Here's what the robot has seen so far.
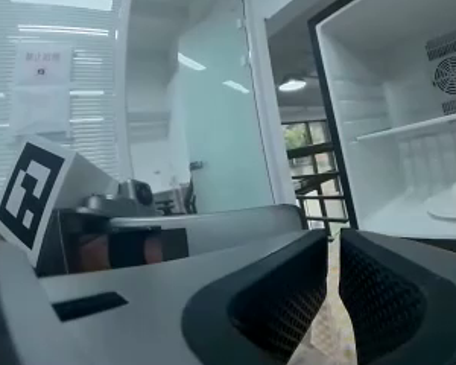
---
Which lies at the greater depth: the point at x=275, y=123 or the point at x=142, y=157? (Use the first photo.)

the point at x=275, y=123

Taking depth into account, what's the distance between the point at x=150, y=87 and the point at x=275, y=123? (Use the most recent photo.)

0.92m

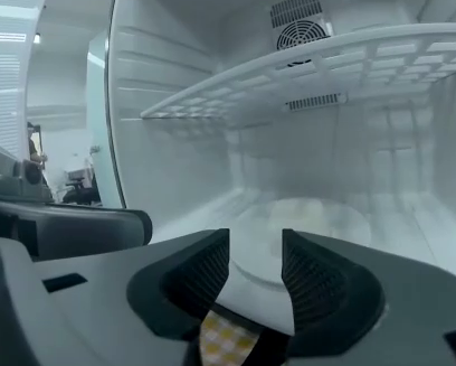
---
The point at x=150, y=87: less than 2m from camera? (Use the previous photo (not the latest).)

yes

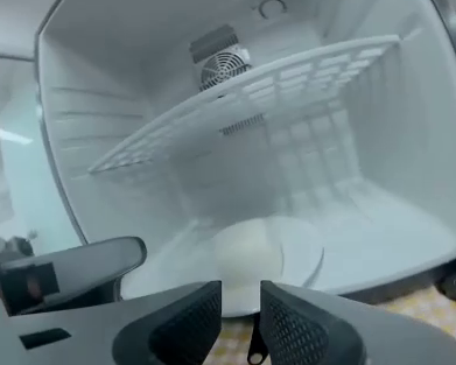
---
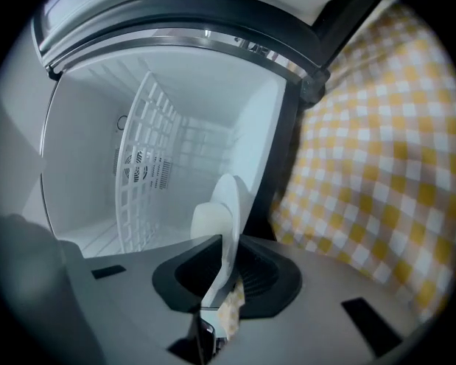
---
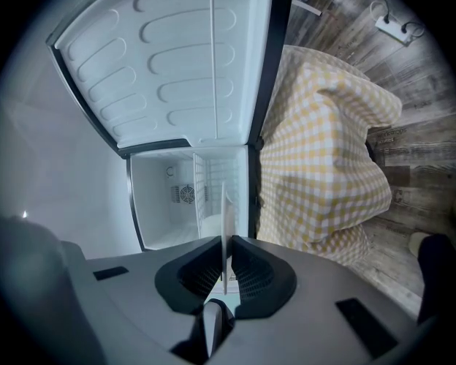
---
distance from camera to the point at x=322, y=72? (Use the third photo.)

0.15m

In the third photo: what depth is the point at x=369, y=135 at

0.20m

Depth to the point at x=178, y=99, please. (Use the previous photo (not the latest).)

0.18m

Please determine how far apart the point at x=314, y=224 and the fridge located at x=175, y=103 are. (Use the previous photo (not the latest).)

0.31m

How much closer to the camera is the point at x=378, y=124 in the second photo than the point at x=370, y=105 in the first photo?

0.23m

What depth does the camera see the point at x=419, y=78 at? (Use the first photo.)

0.35m

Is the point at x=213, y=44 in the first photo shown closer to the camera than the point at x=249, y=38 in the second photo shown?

no

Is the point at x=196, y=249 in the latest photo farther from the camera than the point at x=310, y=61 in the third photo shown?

no

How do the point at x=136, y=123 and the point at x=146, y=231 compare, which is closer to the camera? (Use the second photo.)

the point at x=146, y=231

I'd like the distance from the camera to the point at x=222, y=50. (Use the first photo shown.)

1.65m

